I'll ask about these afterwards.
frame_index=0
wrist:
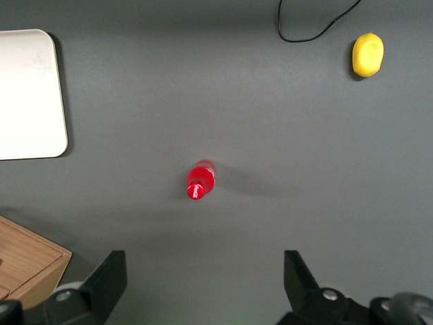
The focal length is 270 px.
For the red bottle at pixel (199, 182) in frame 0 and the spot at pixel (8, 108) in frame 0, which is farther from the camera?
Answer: the spot at pixel (8, 108) in frame 0
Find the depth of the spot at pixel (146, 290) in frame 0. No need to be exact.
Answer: 65 cm
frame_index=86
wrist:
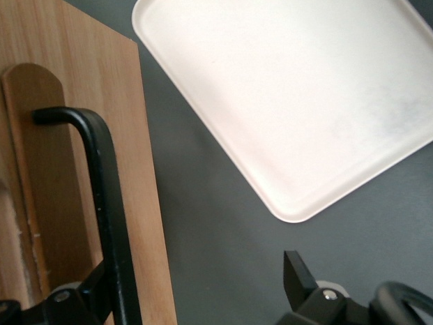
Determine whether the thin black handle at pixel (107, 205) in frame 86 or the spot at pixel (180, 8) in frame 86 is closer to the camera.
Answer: the thin black handle at pixel (107, 205) in frame 86
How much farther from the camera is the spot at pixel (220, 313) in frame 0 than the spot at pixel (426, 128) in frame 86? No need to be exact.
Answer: 34 cm
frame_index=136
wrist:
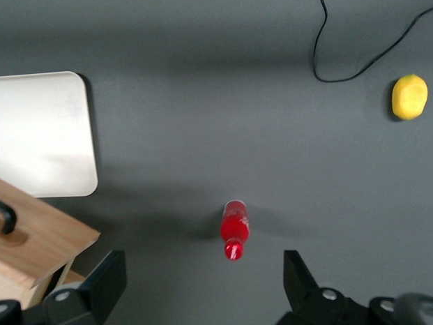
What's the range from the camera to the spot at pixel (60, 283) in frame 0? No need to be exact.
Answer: 65 cm
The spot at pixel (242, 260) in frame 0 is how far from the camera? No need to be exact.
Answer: 63 cm
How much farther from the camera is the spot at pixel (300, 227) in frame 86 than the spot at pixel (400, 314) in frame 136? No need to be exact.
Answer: 28 cm
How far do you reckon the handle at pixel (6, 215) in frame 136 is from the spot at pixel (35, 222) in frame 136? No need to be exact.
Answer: 5 cm
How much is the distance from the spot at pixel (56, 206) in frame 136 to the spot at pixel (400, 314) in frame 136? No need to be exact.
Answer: 68 cm
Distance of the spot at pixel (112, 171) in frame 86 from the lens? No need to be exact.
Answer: 12 cm
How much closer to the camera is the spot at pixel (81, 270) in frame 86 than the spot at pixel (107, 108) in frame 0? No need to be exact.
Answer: 44 cm
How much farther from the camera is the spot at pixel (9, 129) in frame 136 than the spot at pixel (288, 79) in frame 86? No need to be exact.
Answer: 25 cm
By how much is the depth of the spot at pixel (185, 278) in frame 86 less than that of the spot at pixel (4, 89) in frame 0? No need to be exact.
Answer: 16 cm
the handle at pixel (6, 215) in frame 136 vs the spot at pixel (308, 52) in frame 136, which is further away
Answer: the spot at pixel (308, 52) in frame 136
